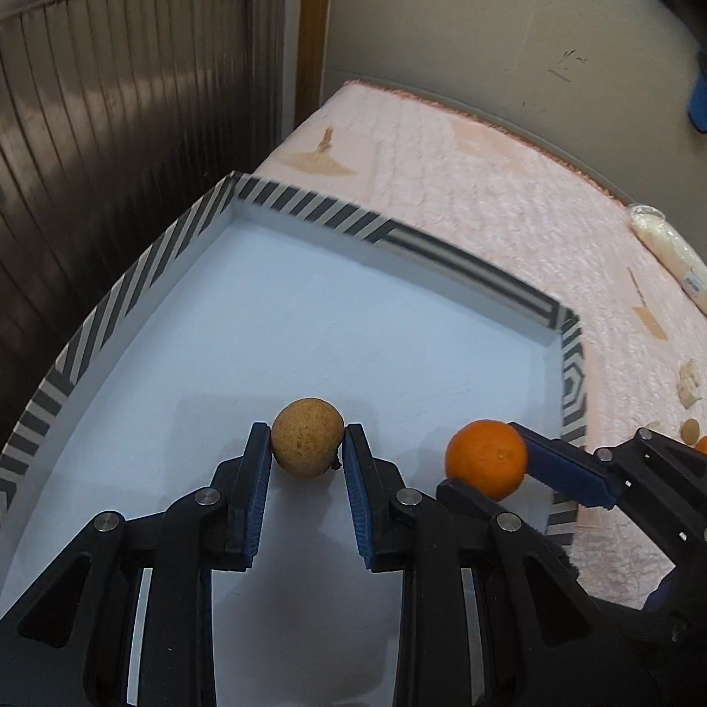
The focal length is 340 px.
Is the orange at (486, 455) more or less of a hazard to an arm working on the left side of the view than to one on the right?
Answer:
less
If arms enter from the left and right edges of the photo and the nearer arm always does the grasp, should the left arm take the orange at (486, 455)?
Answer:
no
